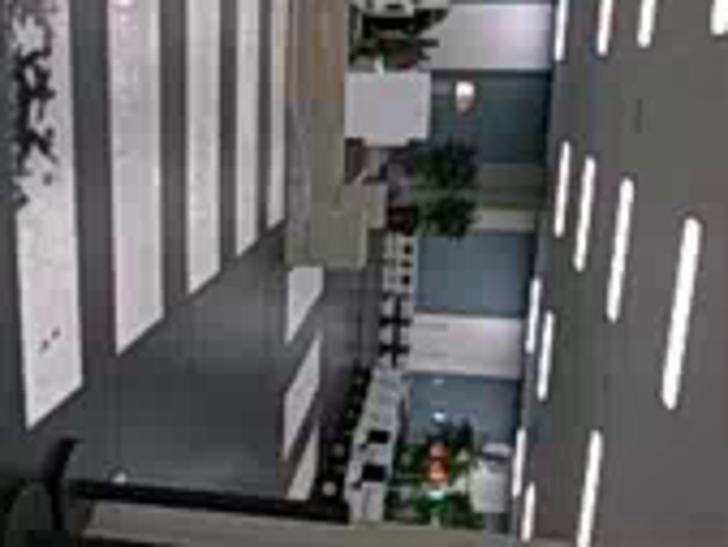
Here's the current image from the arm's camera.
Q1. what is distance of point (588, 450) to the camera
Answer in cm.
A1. about 942.5 cm

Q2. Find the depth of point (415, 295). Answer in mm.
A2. about 14504 mm

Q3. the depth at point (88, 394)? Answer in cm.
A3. about 296.7 cm

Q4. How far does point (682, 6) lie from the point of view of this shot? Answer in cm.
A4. about 725.7 cm

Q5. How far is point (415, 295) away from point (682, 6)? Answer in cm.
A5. about 774.0 cm

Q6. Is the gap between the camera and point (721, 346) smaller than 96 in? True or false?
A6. false

